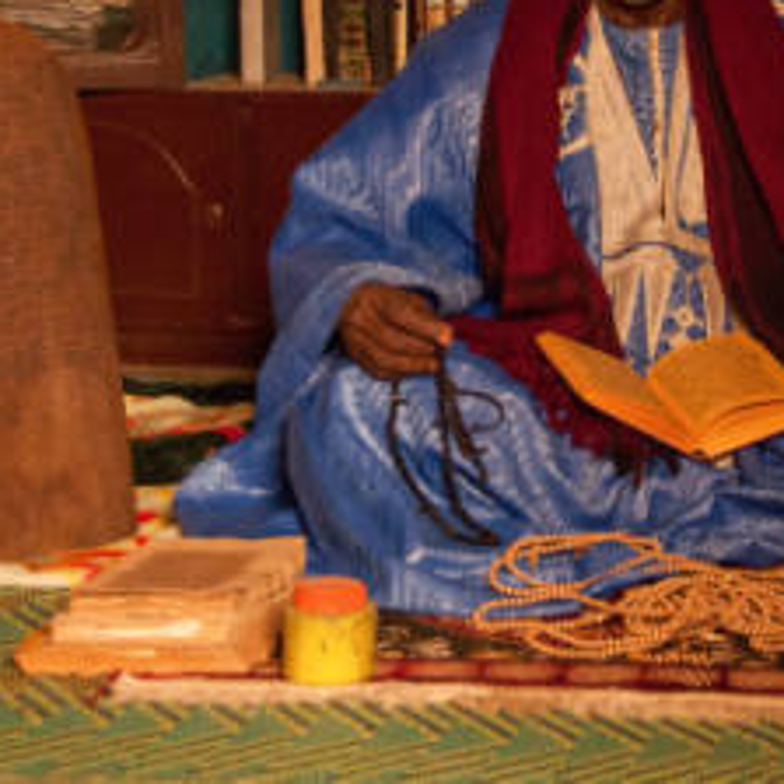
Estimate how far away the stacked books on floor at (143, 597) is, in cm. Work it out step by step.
Edge pixels: (22, 643), (278, 639)
Real size: about 30.4 cm
Size in the image = sqrt((278 - 22)^2 + (643 - 639)^2) = 256 px
Focal length: about 1950 px
Depth = focal length * real size / size in the image = 1950 * 30.4 / 256 = 231.6 cm
